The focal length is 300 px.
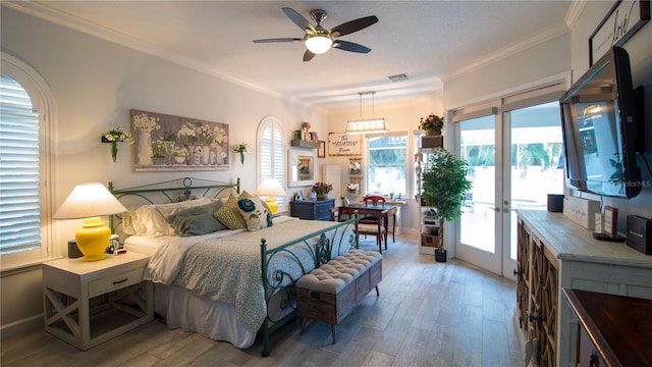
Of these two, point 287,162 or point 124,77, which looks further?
point 287,162

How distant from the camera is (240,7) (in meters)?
2.78

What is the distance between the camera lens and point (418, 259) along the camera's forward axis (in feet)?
16.1

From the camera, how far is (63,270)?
2572mm

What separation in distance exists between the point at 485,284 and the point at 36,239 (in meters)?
4.89

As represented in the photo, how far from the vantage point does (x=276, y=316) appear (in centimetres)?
268

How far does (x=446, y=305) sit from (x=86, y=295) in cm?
342

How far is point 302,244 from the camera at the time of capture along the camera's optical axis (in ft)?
9.82

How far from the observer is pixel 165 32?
3268 millimetres

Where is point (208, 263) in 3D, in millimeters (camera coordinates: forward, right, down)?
(2650, -1035, 704)

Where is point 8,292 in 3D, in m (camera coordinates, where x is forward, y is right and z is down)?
(2.65, -2.79, 0.95)

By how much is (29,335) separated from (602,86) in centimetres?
466

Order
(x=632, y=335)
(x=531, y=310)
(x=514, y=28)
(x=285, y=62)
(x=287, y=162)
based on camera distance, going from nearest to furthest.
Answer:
1. (x=632, y=335)
2. (x=531, y=310)
3. (x=514, y=28)
4. (x=285, y=62)
5. (x=287, y=162)

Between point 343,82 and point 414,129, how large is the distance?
2.30 m

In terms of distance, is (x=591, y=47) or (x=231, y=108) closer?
(x=591, y=47)

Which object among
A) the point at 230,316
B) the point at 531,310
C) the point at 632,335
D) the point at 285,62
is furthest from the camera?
the point at 285,62

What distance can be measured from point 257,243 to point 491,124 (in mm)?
3556

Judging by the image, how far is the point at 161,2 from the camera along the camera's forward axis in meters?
2.70

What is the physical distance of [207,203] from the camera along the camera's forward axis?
3.78m

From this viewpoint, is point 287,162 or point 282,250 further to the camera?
point 287,162

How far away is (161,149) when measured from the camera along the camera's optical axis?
3.76 metres

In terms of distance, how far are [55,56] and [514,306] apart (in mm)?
5258

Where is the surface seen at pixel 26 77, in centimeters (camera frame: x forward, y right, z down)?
(271, -269, -95)
